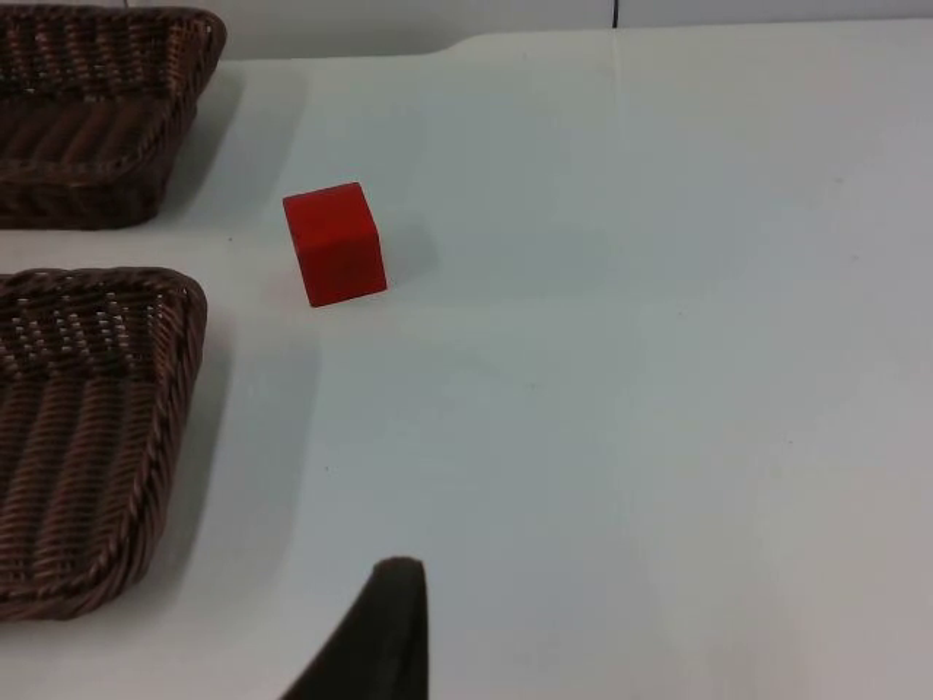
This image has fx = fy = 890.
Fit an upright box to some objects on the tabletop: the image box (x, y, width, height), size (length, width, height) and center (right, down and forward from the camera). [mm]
- red cube: [283, 182, 105, 124]; [48, 46, 49]; [-79, -61, 544] mm

